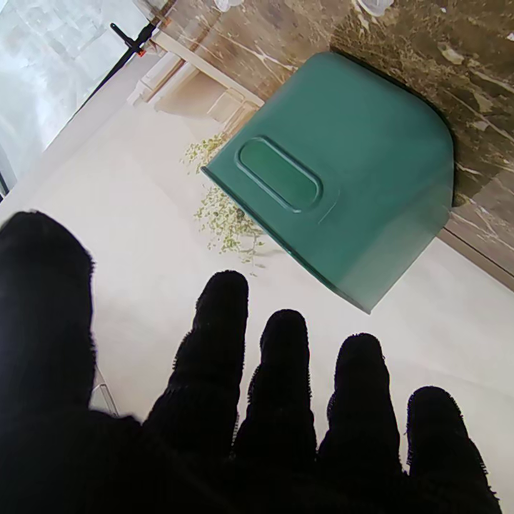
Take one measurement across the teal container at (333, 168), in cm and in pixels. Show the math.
Real span ≈ 14.3 cm
Edges: (281, 245), (417, 98)
Apparent span = sqrt((417 - 281)^2 + (245 - 98)^2) = 200 px
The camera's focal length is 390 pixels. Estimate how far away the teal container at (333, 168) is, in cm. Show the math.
Depth = focal length * real span / apparent span = 390 * 14.3 / 200 = 27.9 cm
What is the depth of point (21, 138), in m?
1.800
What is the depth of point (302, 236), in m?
0.276
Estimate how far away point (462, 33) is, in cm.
20.0
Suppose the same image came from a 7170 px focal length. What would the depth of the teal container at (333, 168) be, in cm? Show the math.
Depth = focal length * real span / apparent span = 7170 * 14.3 / 200 = 512.7 cm
